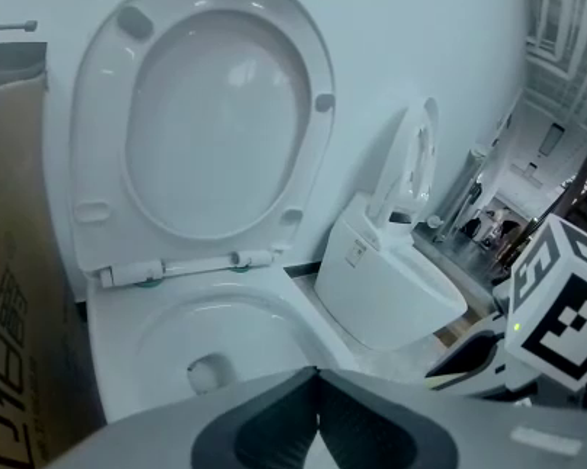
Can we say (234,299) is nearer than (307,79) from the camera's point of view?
No

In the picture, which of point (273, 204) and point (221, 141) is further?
point (273, 204)

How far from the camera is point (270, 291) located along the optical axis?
41.5cm

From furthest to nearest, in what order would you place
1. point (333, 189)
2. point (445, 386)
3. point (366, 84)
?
1. point (333, 189)
2. point (366, 84)
3. point (445, 386)

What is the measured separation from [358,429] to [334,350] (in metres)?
0.314

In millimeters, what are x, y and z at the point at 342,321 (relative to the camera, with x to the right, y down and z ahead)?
(229, 410, 963)

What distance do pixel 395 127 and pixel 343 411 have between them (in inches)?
41.19

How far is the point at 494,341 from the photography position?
14.1cm

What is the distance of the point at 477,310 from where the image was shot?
1219 millimetres

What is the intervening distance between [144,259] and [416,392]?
1.133 ft

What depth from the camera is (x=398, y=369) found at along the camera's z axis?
0.851 meters

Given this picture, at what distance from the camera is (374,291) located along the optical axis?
810 mm

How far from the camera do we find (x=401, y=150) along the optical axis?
0.718 meters

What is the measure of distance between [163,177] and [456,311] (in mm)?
951

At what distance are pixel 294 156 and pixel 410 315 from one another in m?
0.729

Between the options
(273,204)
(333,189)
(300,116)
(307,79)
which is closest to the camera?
(307,79)

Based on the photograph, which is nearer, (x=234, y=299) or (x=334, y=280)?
(x=234, y=299)

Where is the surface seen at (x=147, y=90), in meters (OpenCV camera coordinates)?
(-0.158, -0.159, 0.198)

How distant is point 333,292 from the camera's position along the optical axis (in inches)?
38.56

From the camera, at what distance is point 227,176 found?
0.314m

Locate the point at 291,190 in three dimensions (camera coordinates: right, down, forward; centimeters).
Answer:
(-0.4, -7.6, 38.2)

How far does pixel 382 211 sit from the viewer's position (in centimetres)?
77.7

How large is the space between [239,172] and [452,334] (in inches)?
59.31
